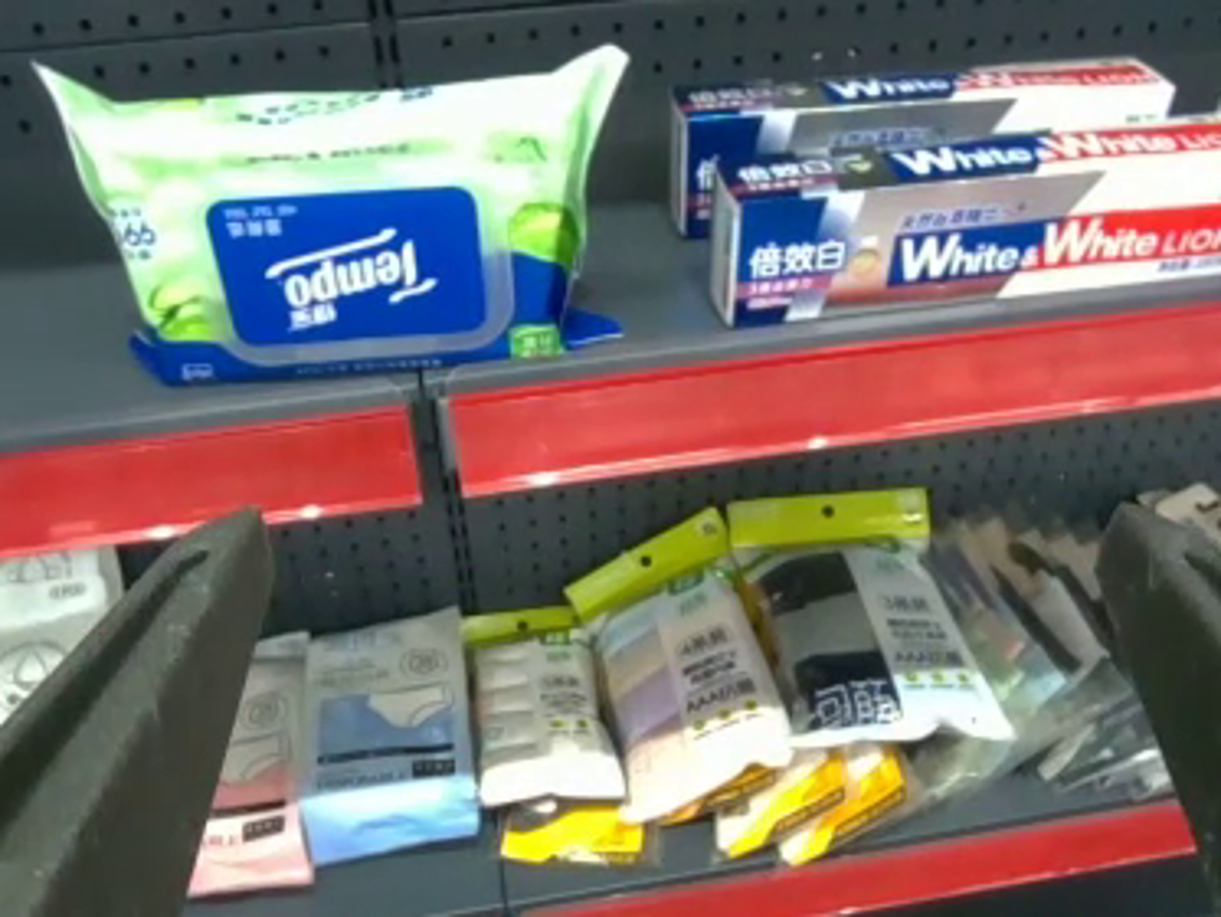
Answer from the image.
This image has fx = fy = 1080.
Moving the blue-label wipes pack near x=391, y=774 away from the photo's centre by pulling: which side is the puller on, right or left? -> left
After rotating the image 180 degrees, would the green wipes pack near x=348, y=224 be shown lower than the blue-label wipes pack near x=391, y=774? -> yes
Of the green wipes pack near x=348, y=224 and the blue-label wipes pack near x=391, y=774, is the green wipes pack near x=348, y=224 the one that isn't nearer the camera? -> no
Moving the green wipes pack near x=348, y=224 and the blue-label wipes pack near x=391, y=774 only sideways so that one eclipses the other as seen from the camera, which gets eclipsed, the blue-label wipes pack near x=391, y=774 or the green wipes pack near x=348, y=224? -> the blue-label wipes pack
